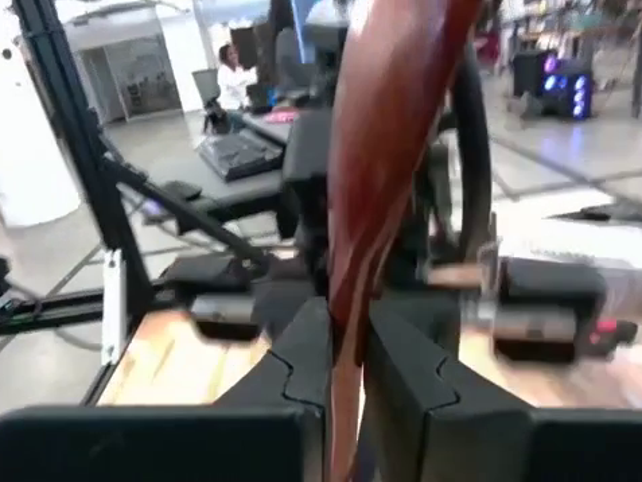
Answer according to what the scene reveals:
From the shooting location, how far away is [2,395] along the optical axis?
6.308ft

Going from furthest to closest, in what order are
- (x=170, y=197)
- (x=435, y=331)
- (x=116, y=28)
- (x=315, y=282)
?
(x=116, y=28) > (x=170, y=197) > (x=315, y=282) > (x=435, y=331)

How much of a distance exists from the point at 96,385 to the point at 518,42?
5.68 meters

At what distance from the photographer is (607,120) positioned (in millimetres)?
4542

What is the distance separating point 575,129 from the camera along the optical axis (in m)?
4.45

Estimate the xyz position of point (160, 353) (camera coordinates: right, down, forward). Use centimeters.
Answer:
(-20.3, 14.2, 54.5)

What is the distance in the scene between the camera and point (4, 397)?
1.90 metres

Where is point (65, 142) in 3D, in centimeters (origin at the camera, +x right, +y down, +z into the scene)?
(-31.8, -12.3, 52.9)

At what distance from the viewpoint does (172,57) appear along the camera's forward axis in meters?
4.79

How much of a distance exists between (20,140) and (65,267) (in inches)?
52.80

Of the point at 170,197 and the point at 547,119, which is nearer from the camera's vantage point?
the point at 170,197

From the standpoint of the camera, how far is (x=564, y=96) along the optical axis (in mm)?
4807

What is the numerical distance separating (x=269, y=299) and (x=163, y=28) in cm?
523.0

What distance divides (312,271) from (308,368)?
130 millimetres

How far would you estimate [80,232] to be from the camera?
3536mm

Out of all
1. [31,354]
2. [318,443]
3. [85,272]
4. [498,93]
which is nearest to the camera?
[318,443]

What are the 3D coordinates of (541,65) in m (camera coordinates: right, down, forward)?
(2.391, -1.908, 4.824)

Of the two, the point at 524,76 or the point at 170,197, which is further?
the point at 524,76

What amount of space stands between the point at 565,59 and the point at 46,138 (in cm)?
521.4

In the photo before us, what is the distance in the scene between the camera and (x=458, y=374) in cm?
6.7

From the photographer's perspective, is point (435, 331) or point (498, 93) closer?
point (435, 331)

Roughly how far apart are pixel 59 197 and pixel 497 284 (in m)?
4.32

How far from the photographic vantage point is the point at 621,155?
355.1 centimetres
